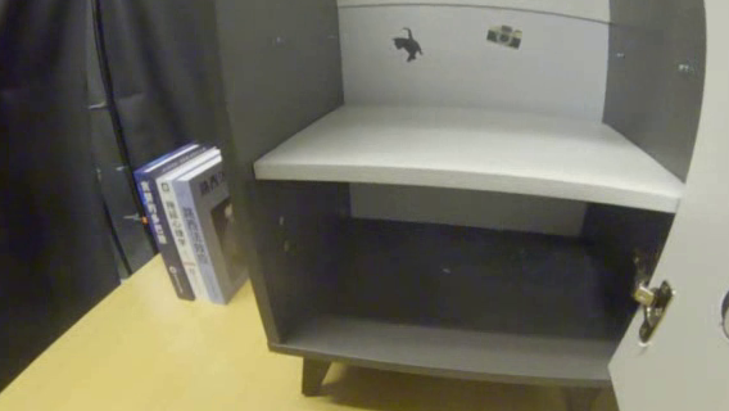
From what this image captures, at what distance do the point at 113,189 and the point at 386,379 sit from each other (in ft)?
2.825

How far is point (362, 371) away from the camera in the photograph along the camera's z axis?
0.480 metres

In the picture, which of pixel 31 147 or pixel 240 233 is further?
pixel 31 147

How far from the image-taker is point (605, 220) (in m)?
0.454

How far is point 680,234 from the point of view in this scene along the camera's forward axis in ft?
0.772

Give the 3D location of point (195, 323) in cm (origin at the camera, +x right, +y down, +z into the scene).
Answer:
(-26.7, 20.1, 59.8)

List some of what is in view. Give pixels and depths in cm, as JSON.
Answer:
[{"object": "pale wooden tabletop", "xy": [154, 382], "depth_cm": 48.5}, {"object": "upright books", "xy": [190, 221], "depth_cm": 59.0}, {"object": "open grey cabinet", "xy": [275, 61], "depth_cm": 35.4}]

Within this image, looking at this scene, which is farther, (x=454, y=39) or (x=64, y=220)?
(x=64, y=220)

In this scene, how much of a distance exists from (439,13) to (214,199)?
17.32 inches

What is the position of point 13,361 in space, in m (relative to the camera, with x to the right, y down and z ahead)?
(-0.823, 0.354, 0.653)

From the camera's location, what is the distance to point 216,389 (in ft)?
1.538

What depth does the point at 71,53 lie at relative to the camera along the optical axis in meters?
0.729

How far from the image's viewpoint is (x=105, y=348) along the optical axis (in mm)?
554

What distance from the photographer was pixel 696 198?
0.716 ft

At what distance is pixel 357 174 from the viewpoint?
1.003ft

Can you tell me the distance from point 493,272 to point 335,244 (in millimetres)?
200

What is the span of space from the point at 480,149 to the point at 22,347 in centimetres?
103.7

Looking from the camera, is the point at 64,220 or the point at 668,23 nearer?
the point at 668,23
